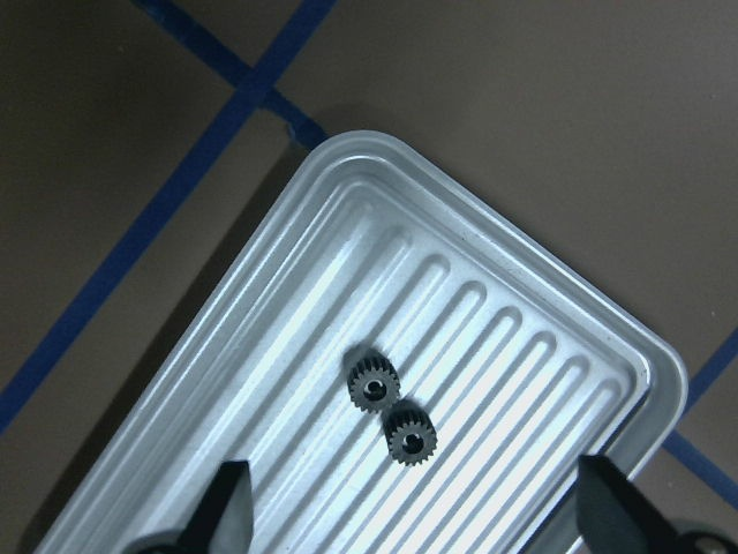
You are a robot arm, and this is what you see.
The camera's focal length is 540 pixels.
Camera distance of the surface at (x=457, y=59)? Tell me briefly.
About 21.4 cm from the camera.
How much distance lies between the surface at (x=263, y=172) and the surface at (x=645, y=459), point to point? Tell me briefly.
Best guess: 21.2 cm.
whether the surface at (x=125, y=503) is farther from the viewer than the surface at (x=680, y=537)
yep
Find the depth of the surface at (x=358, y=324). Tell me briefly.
22.8 cm, roughly.
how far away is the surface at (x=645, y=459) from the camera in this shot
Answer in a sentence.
That's 24.4 cm.
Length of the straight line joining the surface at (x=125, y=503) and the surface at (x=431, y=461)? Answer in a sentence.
The distance is about 13.4 cm.
